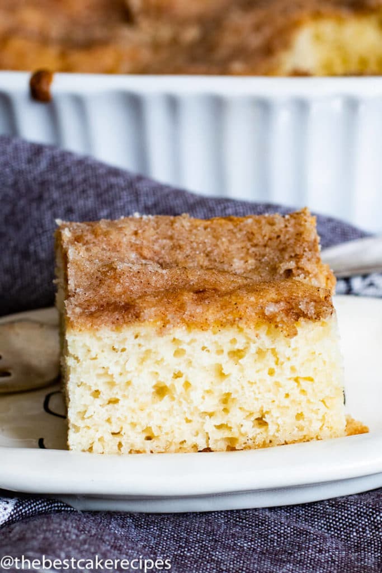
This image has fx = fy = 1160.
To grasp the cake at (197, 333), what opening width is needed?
7.0 cm
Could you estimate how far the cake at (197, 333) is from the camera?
28.5 cm
